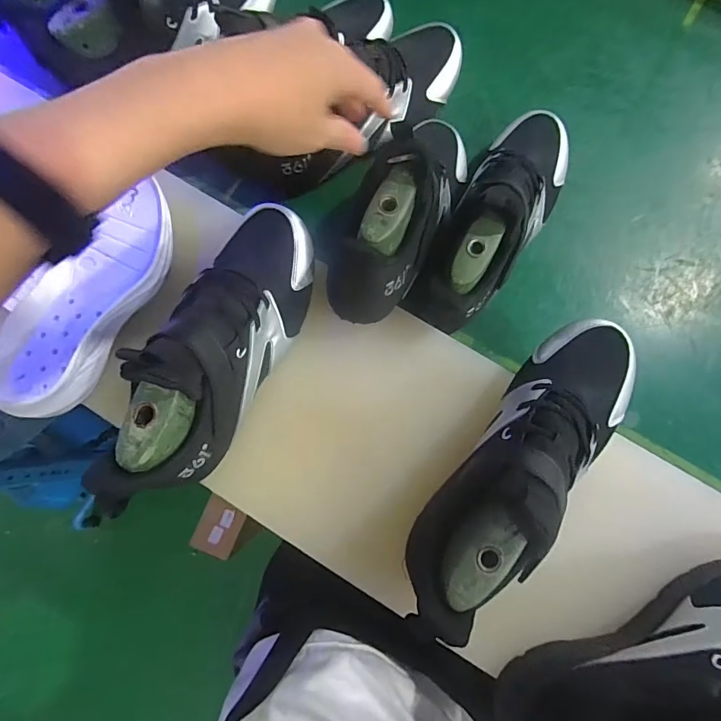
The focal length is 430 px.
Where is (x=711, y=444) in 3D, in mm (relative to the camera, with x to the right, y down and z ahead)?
(353, 84, 422)

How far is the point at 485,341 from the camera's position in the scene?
1.485 ft

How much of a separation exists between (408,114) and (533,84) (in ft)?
0.515

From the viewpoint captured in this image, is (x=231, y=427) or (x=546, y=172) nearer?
(x=231, y=427)

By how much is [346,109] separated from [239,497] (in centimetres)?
33.1

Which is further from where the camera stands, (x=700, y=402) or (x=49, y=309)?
(x=700, y=402)

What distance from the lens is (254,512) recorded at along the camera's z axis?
14.96 inches

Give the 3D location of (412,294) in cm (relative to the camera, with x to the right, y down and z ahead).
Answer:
(5.0, -6.3, 40.5)

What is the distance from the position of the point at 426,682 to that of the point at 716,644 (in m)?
0.249

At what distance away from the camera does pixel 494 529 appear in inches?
10.71

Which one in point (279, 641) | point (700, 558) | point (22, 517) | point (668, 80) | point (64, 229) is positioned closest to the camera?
point (64, 229)

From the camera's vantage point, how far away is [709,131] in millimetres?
486

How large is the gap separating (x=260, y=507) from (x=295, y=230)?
0.250 m

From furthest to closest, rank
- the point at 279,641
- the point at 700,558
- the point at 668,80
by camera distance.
the point at 668,80 > the point at 279,641 > the point at 700,558

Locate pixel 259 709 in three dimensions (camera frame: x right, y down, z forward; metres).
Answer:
(-0.092, 0.318, 0.385)

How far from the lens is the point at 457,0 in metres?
0.537

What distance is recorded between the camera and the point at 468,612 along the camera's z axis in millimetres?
272

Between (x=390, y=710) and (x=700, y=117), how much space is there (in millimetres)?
702

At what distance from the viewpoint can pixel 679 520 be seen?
36.0 cm

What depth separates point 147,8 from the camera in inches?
17.26

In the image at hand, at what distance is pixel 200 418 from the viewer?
1.064ft

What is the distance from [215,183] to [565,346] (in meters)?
0.409
